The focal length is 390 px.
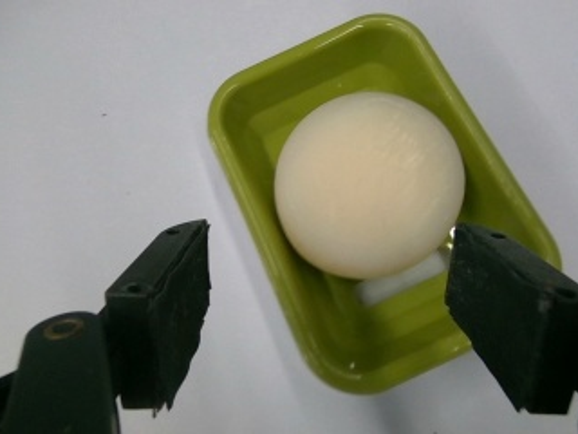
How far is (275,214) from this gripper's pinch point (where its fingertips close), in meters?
0.040

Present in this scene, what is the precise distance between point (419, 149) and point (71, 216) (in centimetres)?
16.6

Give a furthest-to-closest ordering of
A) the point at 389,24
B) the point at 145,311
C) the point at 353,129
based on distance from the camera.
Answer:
the point at 389,24
the point at 353,129
the point at 145,311

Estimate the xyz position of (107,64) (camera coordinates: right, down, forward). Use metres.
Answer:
(-0.099, -0.083, 0.212)

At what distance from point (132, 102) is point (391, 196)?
5.83 inches

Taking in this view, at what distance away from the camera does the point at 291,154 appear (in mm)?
141

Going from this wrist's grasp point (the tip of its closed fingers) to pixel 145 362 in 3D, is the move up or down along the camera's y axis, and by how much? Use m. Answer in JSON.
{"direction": "down", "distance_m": 0.019}

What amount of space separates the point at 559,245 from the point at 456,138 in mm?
66

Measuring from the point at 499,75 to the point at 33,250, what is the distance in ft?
0.787

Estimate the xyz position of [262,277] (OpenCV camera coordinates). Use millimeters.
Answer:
(-12, 27, 175)

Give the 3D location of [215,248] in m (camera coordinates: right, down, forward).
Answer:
(-0.034, 0.015, 0.181)

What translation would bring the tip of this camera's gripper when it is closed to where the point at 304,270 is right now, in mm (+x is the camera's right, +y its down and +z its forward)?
(-3, 14, 37)

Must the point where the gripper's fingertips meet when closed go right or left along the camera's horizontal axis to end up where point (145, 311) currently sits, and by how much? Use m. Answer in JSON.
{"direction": "left", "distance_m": 0.033}

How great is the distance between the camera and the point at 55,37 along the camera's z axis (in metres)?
0.221

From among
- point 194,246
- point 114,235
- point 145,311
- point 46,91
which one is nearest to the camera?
point 145,311

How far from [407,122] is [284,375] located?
0.367 feet

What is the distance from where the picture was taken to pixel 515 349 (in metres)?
0.074

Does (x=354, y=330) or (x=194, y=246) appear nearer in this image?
(x=194, y=246)

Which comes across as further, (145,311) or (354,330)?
(354,330)

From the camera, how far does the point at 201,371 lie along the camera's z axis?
0.169m

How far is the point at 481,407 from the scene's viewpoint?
0.153 m

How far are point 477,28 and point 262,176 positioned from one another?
0.428ft

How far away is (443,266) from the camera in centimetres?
15.8

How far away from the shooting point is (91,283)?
0.185m

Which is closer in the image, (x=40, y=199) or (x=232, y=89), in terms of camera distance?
(x=232, y=89)

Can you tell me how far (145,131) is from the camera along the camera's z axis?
200 millimetres

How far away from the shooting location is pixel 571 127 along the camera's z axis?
0.173 meters
